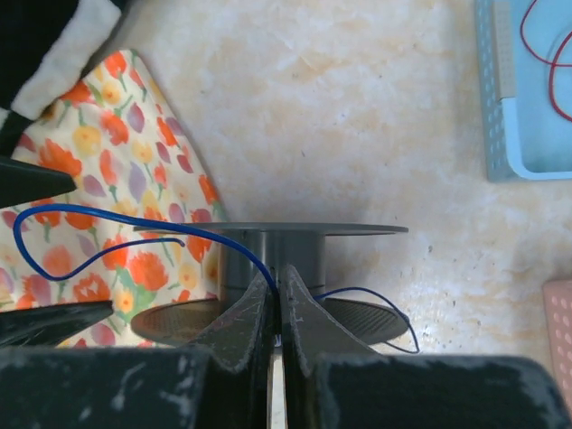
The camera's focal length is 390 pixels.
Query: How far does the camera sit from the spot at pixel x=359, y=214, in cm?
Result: 39.1
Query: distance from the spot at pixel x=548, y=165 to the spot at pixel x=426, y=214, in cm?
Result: 12.2
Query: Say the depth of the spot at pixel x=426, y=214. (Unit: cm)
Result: 38.3
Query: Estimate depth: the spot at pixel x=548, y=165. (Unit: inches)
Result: 14.5
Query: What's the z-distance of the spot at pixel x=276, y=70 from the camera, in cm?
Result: 41.3
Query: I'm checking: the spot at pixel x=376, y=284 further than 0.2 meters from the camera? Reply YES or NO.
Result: YES
